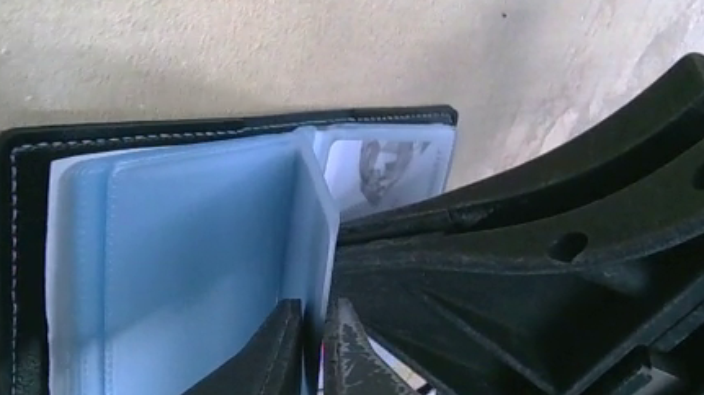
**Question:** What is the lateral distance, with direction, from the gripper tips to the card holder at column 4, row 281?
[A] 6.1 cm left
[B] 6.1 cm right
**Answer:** A

